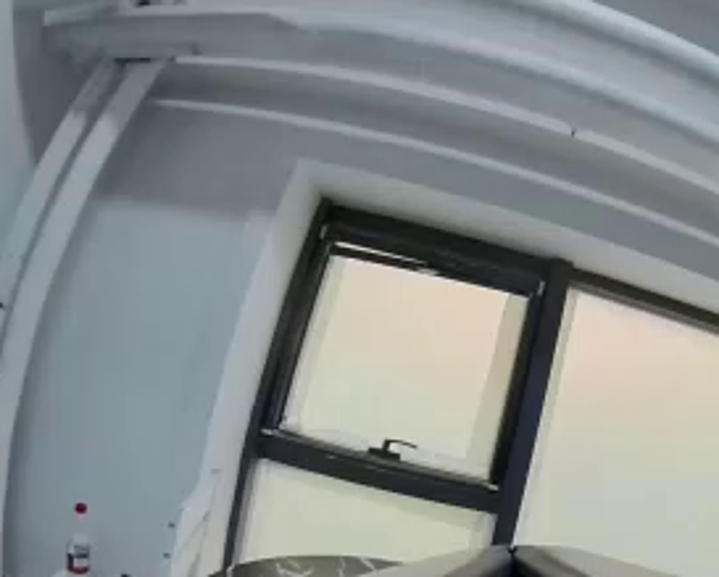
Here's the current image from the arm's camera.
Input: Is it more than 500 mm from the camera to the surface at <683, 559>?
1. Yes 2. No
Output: 1
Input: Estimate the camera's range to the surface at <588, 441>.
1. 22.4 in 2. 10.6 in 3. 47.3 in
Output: 3
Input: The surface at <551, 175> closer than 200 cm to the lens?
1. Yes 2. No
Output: 1
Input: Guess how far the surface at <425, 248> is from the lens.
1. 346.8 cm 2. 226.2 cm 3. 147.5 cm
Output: 3
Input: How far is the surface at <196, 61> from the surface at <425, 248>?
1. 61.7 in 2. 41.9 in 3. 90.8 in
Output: 2
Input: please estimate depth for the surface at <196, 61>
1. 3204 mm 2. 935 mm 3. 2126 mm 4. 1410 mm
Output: 4
